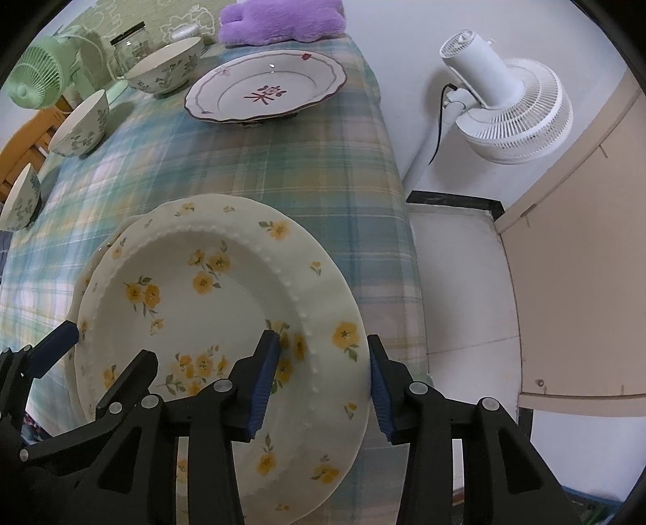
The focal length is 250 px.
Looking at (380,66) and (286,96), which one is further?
(380,66)

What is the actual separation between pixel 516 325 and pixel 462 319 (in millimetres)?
328

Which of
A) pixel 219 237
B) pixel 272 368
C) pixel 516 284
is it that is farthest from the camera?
pixel 516 284

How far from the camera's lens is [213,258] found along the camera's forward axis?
0.424 feet

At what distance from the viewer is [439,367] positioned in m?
0.845

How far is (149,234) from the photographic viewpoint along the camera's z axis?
0.126m

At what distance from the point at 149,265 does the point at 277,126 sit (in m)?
0.179

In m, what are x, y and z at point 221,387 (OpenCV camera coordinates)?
(-0.034, 0.038, 0.075)

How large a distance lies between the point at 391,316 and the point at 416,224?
0.959 metres

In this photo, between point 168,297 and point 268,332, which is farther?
point 168,297

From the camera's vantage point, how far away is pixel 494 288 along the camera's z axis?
92.9 cm

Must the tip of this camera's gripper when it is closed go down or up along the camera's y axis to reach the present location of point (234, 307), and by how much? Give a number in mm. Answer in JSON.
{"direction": "up", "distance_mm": 20}

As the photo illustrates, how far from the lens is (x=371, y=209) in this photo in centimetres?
18.5

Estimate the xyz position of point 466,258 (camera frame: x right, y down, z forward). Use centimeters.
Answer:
(64.6, -8.0, 96.9)

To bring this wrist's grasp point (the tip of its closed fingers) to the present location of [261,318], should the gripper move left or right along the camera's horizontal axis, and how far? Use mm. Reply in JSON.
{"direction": "left", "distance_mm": 33}

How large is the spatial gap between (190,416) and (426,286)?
0.988m

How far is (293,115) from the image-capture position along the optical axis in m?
0.216

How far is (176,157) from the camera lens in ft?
0.674

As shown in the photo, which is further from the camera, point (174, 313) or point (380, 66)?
point (380, 66)

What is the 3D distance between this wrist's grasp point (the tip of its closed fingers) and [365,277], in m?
0.061

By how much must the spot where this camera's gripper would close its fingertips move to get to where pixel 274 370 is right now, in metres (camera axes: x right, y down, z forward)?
(-0.021, 0.003, -0.030)

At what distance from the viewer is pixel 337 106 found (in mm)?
225

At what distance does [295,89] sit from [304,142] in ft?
0.319

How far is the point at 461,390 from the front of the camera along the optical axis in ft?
2.659

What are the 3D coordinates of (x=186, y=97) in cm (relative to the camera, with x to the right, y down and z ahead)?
(-15.0, -19.9, 19.3)

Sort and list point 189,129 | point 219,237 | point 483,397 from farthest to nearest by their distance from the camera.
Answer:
point 483,397
point 189,129
point 219,237

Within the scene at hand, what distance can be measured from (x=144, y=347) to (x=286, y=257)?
0.372 ft
